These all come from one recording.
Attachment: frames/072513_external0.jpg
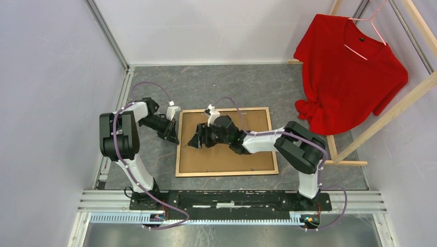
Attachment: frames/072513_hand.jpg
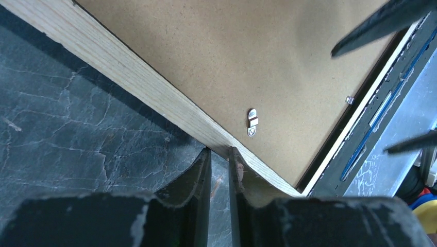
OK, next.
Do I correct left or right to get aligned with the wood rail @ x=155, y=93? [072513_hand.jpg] left
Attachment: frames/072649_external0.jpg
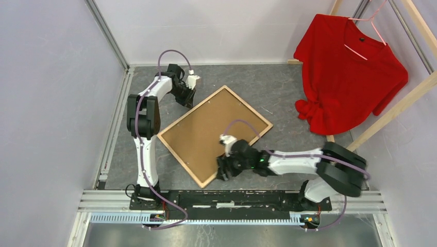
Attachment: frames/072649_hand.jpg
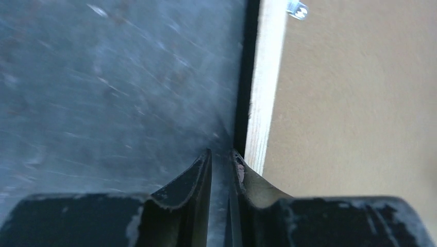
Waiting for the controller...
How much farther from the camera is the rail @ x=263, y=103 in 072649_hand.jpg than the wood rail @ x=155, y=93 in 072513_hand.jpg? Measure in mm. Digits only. 33
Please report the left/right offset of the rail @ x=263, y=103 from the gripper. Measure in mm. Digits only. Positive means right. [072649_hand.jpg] +27
